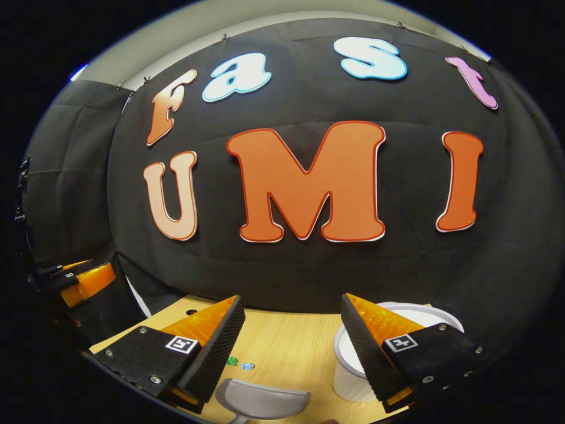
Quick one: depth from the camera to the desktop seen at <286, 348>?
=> About 411 mm.
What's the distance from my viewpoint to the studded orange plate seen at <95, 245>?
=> This image doesn't seem to have a studded orange plate in it.
